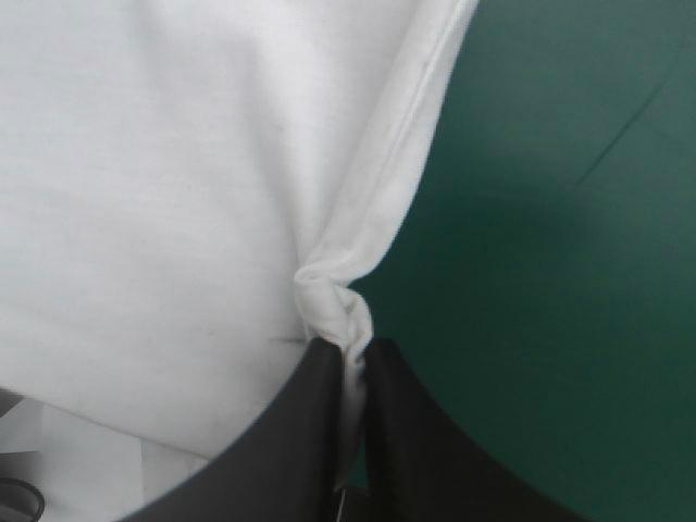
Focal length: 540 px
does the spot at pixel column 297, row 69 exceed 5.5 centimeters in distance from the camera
yes
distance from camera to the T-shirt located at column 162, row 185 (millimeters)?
142 millimeters
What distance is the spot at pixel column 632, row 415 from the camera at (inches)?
6.3 inches
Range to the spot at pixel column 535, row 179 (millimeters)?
140 millimeters
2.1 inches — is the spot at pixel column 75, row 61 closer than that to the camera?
no
